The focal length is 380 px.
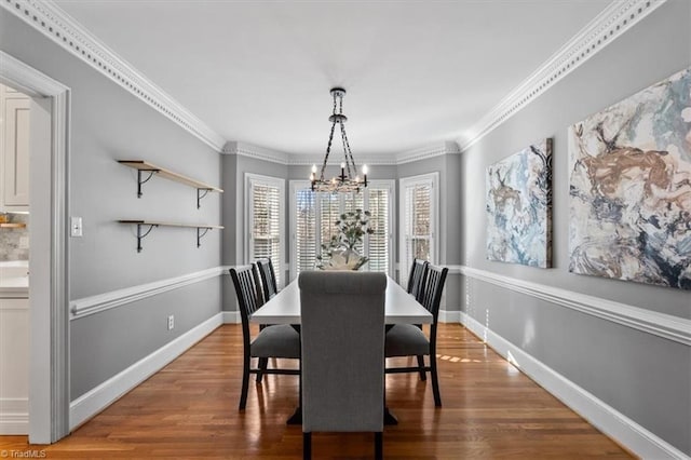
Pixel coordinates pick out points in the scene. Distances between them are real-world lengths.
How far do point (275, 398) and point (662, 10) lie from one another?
11.0ft

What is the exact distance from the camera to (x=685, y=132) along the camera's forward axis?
5.86 ft

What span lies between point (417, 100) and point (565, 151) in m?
1.45

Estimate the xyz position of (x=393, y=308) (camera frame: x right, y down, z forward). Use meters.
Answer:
(0.30, 0.48, 2.35)

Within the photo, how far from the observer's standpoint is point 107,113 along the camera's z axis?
110 inches

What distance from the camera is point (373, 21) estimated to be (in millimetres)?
2312

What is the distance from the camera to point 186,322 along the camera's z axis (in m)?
4.14

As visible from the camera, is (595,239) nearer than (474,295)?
Yes

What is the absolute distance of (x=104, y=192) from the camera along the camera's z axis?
275 cm

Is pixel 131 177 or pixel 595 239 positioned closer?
pixel 595 239

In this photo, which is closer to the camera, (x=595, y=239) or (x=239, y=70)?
(x=595, y=239)

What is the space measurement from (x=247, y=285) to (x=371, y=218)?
3408 millimetres

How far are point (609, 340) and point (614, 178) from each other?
981 millimetres

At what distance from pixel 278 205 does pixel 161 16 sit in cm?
379

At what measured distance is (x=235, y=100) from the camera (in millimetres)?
3699

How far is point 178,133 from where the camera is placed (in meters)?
3.99

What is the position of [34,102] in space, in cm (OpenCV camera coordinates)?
(-183, -75, 225)

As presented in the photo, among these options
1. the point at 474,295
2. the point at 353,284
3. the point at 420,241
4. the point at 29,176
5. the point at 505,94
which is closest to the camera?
the point at 353,284

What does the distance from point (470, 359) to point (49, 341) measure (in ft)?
11.1

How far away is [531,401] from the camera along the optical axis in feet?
9.18

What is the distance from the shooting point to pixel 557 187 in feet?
9.60

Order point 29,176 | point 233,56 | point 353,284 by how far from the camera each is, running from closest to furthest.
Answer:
point 353,284 < point 29,176 < point 233,56

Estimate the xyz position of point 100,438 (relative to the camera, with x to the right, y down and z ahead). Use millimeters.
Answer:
(-1478, 1262, 2309)
